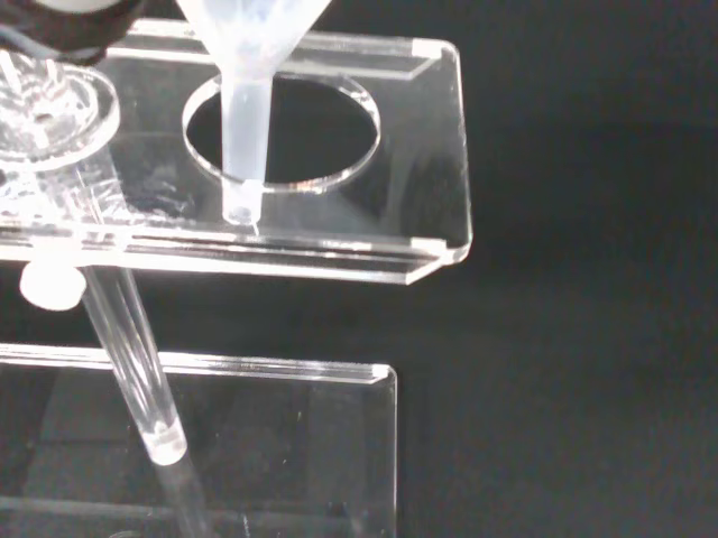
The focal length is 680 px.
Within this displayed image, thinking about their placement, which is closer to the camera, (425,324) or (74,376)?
(74,376)

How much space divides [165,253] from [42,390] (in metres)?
0.214

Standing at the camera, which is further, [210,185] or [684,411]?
[684,411]

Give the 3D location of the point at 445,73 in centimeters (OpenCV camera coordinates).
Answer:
(2.1, -5.1, 17.7)

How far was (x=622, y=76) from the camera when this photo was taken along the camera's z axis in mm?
508

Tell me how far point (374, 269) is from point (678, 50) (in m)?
0.490

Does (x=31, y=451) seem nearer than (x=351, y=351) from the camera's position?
Yes

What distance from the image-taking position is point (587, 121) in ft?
1.547

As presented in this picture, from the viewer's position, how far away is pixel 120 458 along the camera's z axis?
11.82 inches

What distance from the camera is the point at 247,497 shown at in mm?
292

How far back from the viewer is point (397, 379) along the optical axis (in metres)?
0.334

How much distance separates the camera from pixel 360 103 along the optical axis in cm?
16.9

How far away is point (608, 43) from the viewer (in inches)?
21.11

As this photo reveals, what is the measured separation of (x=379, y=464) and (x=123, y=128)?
0.197 metres

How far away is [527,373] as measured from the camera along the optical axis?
1.113ft

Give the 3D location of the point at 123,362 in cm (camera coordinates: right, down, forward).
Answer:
(-8.1, 3.1, 23.3)

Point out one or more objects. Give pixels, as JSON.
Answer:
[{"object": "funnel", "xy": [249, 101]}]

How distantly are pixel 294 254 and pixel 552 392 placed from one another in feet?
0.749
